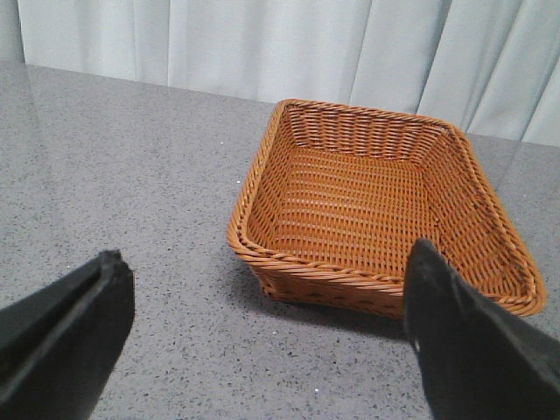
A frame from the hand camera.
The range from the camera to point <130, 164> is 52 centimetres.
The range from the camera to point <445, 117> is 73 centimetres.
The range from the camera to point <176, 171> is 52 centimetres.
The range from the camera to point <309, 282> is 31 centimetres.
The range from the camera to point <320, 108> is 58 centimetres.
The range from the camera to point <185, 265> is 39 centimetres.
